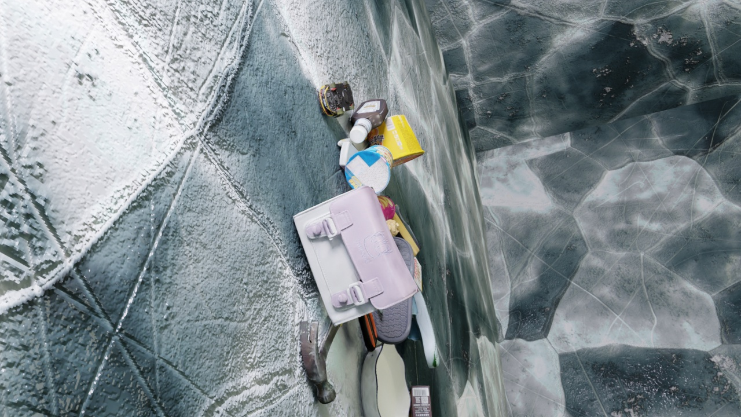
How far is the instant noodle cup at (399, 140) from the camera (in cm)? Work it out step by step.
Edges: (387, 117), (410, 160)
Real span parallel to the image plane ≈ 12.6 cm
Span in the image = √((410 − 387)² + (160 − 117)²) = 49 px
Focal length ≈ 530 px
Distance from the camera = focal length × real span / span in the image = 530 × 12.6 / 49 = 136.3 cm
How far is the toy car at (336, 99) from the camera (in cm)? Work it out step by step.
Edges: (319, 99), (353, 99)
Real span parallel to the image plane ≈ 7.5 cm
Span in the image = 353 − 319 = 34 px
Distance from the camera = focal length × real span / span in the image = 530 × 7.5 / 34 = 116.9 cm
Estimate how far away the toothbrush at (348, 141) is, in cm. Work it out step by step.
Edges: (339, 146), (357, 144)
Real span parallel to the image plane ≈ 4.2 cm
Span in the image = √((357 − 339)² + (146 − 144)²) = 18 px
Distance from the camera = focal length × real span / span in the image = 530 × 4.2 / 18 = 123.7 cm
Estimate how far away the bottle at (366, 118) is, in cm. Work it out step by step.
Edges: (349, 137), (386, 101)
Real span parallel to the image plane ≈ 12.2 cm
Span in the image = √((386 − 349)² + (137 − 101)²) = 52 px
Distance from the camera = focal length × real span / span in the image = 530 × 12.2 / 52 = 124.3 cm
